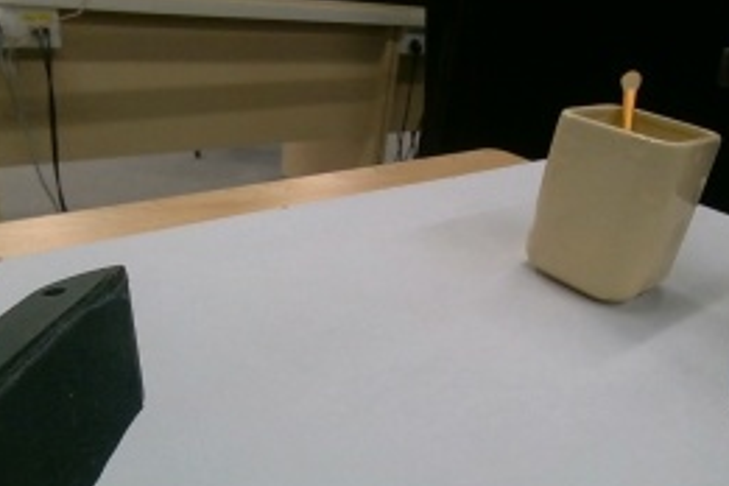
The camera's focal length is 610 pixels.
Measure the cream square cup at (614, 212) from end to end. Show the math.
True size: about 13.5 cm
Edges: (590, 294), (645, 112)
Size in pixels = sqrt((645 - 590)^2 + (294 - 112)^2) = 190 px
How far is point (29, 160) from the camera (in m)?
1.441
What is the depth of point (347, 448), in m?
0.258
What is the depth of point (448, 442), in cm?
26.8
